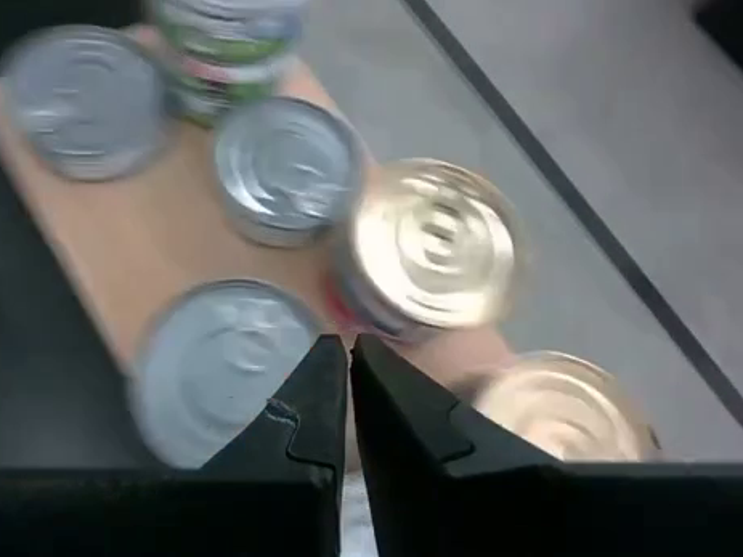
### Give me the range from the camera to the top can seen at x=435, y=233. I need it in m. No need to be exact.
0.25

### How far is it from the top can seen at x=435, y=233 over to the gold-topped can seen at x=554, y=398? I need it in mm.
90

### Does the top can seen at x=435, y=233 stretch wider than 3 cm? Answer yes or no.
Yes

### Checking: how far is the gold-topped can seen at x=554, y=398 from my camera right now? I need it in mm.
224

